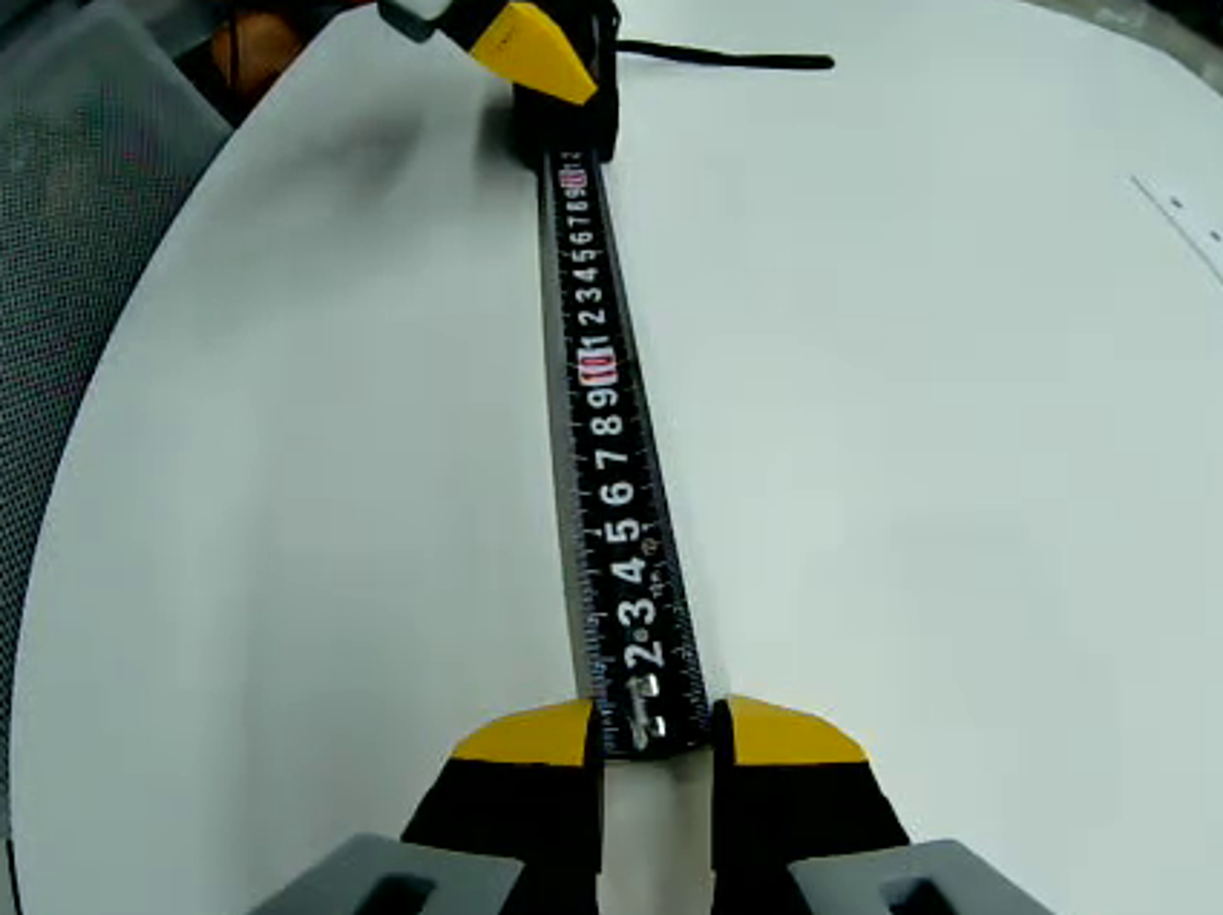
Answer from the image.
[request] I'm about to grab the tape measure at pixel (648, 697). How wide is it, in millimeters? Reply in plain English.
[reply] The tape measure at pixel (648, 697) is roughly 24 mm across.
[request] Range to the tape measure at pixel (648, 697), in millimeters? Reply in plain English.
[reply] The range from the camera to the tape measure at pixel (648, 697) is 112 mm.
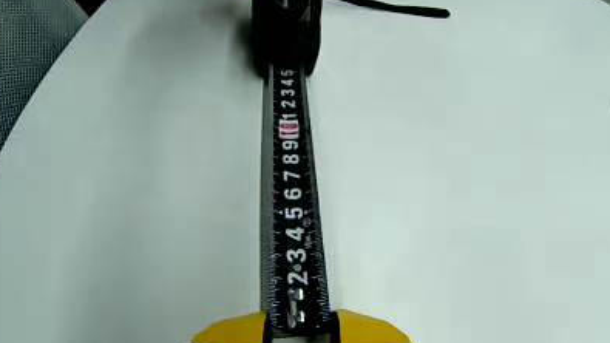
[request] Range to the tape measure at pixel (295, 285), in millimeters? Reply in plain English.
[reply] The range from the camera to the tape measure at pixel (295, 285) is 122 mm.
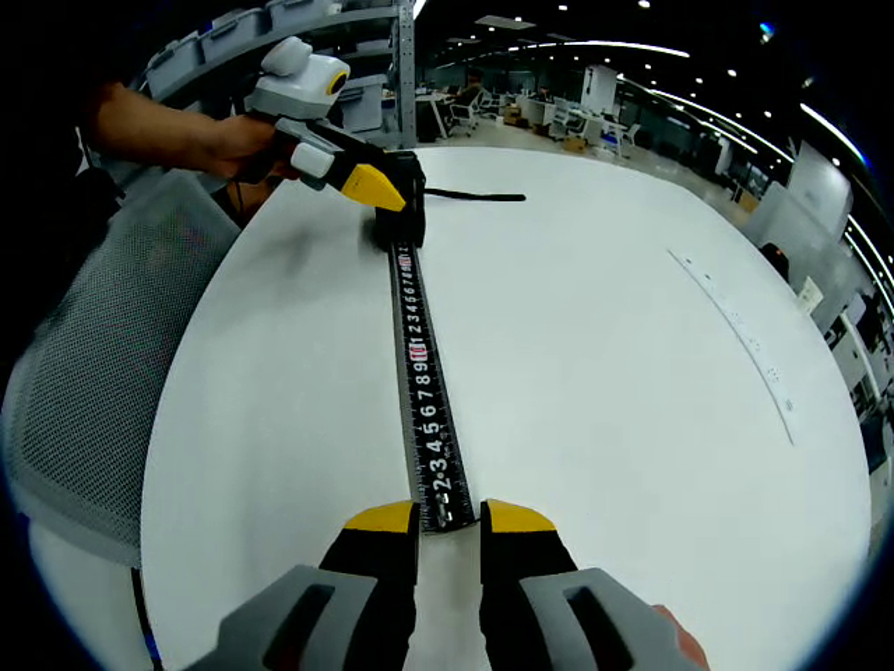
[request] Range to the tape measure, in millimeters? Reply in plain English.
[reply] The range from the camera to the tape measure is 145 mm.
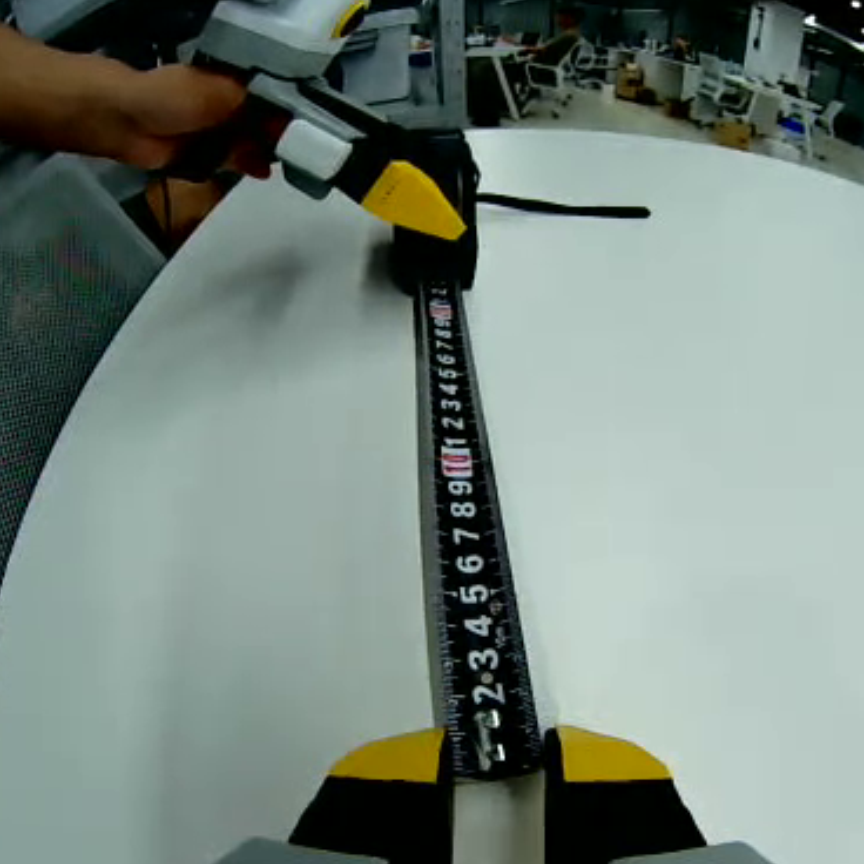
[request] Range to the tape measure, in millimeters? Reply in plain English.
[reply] The range from the camera to the tape measure is 112 mm.
